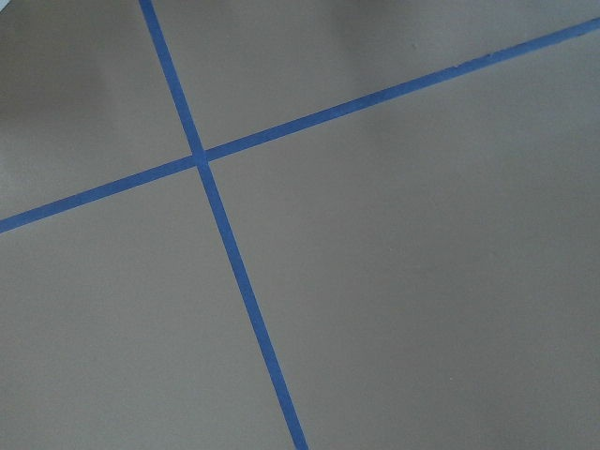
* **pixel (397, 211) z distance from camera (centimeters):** 38
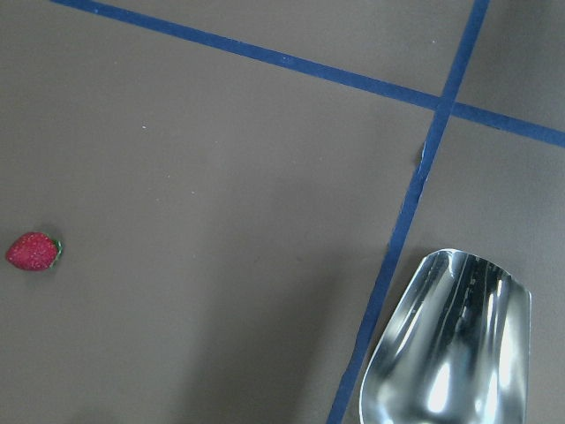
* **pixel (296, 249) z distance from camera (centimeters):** 30
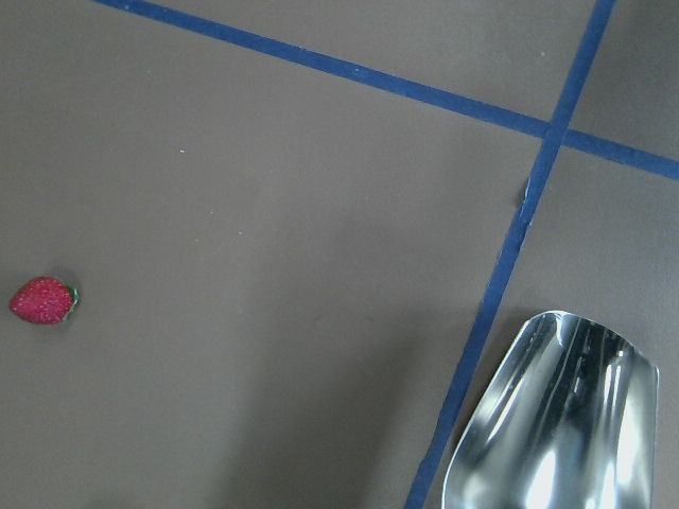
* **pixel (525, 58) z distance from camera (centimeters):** 28
